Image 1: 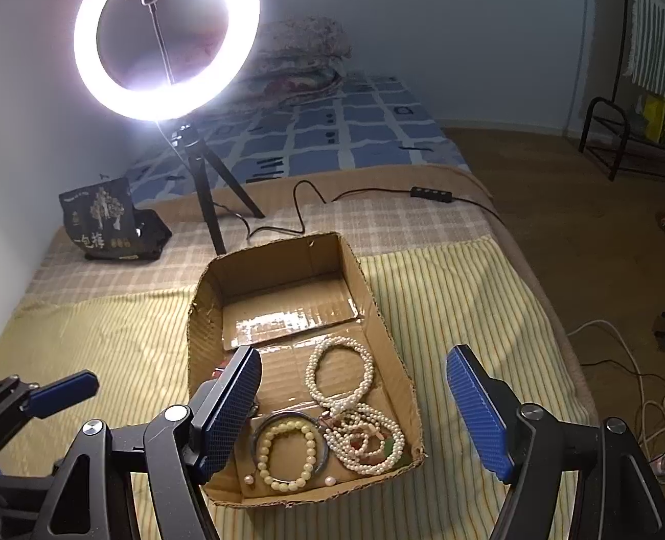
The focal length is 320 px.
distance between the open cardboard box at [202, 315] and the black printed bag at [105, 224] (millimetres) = 305
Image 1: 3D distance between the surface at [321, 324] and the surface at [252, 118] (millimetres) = 905
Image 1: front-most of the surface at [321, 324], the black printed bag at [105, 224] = surface at [321, 324]
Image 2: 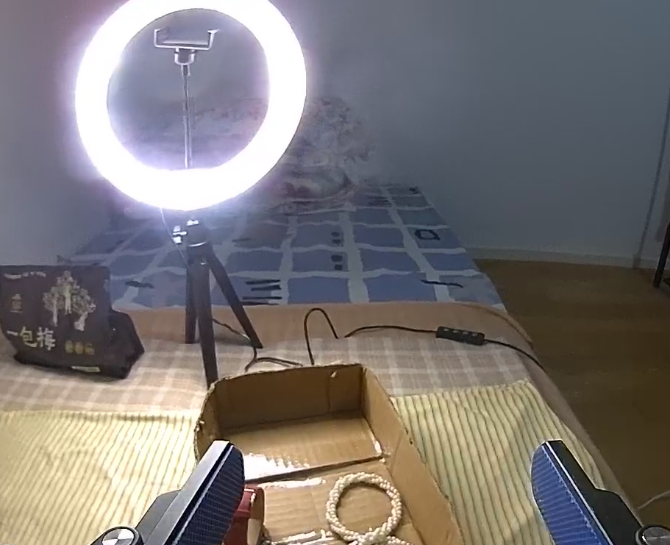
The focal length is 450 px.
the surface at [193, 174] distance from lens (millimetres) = 488
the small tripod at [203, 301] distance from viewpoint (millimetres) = 533
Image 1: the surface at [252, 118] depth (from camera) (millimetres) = 977
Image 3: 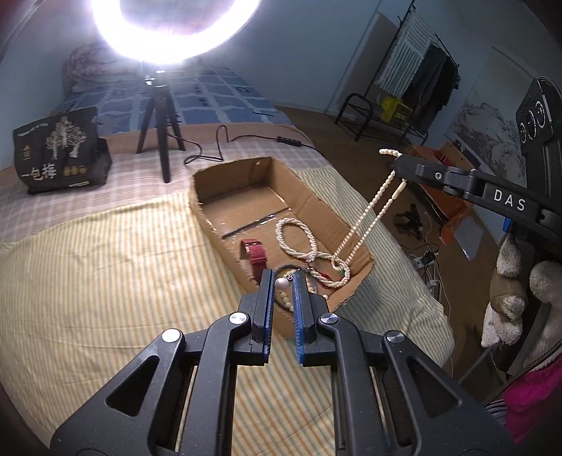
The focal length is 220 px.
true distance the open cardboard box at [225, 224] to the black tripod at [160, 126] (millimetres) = 213
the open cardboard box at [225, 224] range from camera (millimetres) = 324
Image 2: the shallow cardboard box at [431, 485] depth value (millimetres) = 315
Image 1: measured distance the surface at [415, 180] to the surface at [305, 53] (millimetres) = 709
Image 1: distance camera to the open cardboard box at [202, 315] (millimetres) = 316
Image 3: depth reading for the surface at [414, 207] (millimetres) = 1039
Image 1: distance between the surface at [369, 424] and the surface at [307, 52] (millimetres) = 1075
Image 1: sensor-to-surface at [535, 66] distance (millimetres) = 1204
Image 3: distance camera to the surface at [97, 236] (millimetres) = 236
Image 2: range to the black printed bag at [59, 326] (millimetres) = 532
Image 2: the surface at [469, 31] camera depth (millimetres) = 1518
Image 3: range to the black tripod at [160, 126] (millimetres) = 309
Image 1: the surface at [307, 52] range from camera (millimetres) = 874
